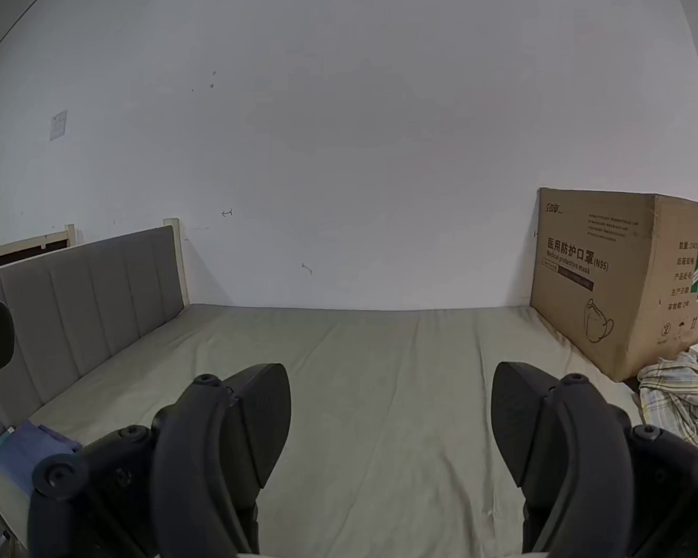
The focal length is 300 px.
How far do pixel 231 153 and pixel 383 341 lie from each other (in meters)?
0.907

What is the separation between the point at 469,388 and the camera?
64.2 cm

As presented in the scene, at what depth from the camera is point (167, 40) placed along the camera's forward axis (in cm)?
92.2

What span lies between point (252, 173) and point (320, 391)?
2.717 feet

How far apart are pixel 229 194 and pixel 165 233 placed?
31.5 centimetres

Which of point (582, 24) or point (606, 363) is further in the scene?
point (582, 24)

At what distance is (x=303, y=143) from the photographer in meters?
1.014

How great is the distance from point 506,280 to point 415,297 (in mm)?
383

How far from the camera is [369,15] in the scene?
83.6 cm

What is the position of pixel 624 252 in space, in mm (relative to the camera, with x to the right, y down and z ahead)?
(684, -45, 523)

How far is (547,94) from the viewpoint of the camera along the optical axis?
836 millimetres

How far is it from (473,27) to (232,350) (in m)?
1.454

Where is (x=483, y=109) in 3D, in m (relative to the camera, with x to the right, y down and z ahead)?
(0.493, -0.630, 0.900)

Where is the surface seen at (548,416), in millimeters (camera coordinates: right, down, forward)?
(56, 42, 67)

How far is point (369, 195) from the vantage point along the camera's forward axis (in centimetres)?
104.6

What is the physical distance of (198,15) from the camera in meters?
0.880

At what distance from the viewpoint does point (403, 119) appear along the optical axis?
3.119 ft

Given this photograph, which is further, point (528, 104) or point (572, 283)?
point (528, 104)

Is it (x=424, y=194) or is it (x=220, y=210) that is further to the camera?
(x=220, y=210)

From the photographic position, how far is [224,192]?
1099mm

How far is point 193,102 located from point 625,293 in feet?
5.397
